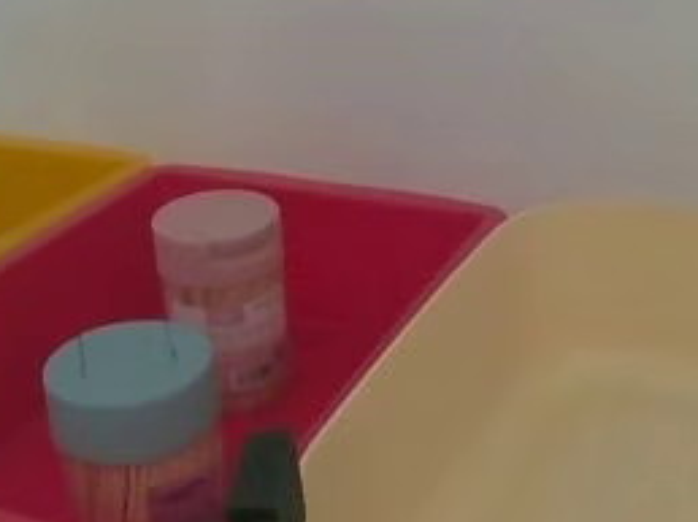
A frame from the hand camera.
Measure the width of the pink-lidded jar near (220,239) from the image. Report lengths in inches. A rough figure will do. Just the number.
2
